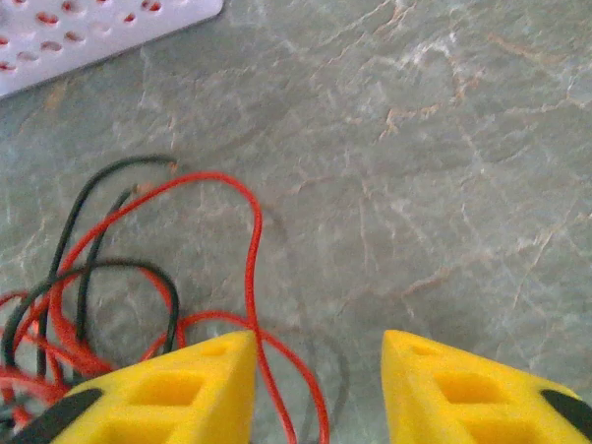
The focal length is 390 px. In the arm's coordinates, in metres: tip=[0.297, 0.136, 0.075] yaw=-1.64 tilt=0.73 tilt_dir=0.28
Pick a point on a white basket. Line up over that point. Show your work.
White basket: pixel (64, 20)
Spot straight below the gripper: (365, 327)
Gap right in the picture ≈ -0.128 m
Gap up in the picture ≈ 0.135 m
Picture right, in the arm's axes = (cos(yaw), sin(yaw)) = (cos(-1.64), sin(-1.64)) = (-0.069, -0.998)
Picture up, in the arm's axes = (-sin(yaw), cos(yaw)) = (0.998, -0.069)
Move = gap right × picture right + gap up × picture up = -0.128 × (-0.069, -0.998) + 0.135 × (0.998, -0.069) = (0.144, 0.118) m
Target = tip + move = (0.297, 0.136) + (0.144, 0.118) = (0.441, 0.254) m
Length of the move = √(0.144² + 0.118²) = 0.186 m
Lined up before moving (within 0.02 m)? 0.186 ≥ 0.02, so no
